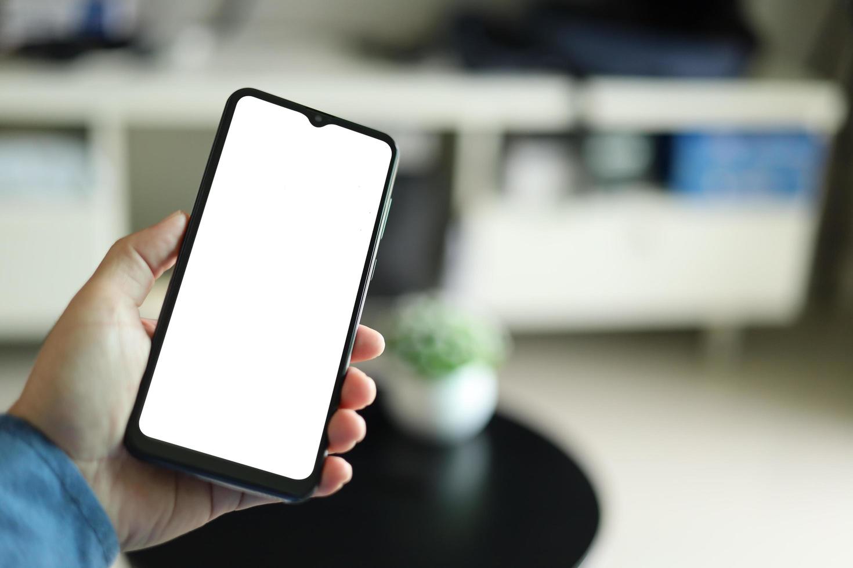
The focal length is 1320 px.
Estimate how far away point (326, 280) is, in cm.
89.0
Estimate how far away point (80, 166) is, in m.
1.639
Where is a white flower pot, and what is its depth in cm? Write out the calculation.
Position in the image: (443, 402)
Edges: (385, 406), (497, 399)
Apparent size = √((497 − 385)² + (406 − 399)²) = 112 px
Actual size ≈ 10.0 cm
Depth = focal length × actual size ÷ apparent size = 1320 × 10.0 ÷ 112 = 117.9 cm
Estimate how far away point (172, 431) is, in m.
0.854
